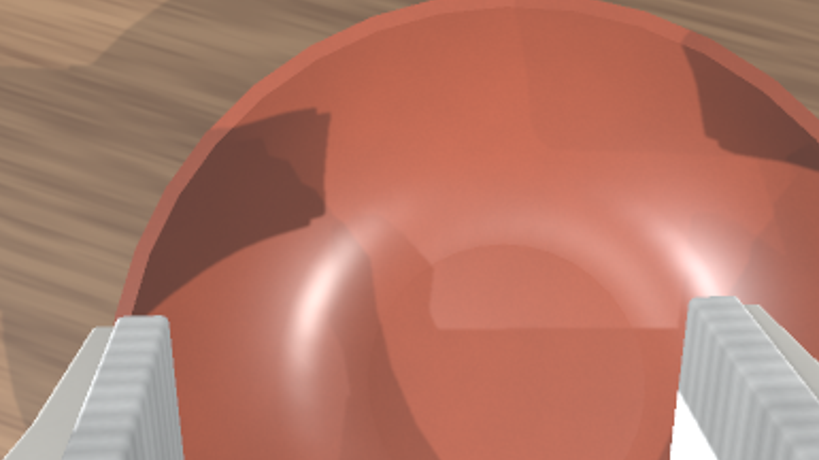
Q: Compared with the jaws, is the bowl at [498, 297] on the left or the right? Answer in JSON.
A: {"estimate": "right"}
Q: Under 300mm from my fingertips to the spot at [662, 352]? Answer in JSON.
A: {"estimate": true}
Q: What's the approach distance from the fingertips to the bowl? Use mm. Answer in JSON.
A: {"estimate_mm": 86}
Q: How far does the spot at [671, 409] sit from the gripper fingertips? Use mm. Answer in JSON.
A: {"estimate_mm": 104}
